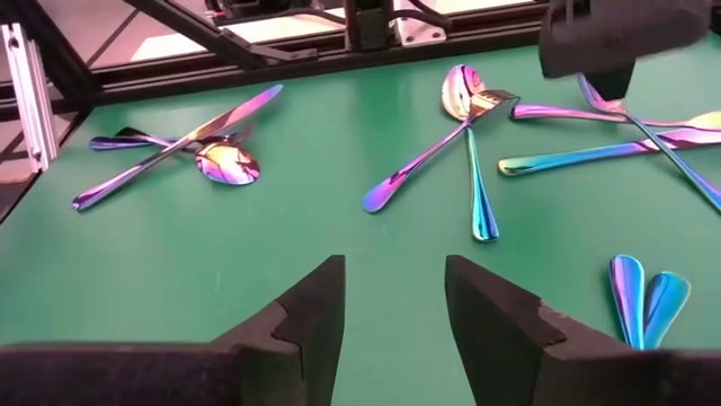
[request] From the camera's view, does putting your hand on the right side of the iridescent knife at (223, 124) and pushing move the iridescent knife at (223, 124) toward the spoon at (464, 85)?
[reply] no
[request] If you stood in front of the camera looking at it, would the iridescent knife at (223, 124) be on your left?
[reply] no
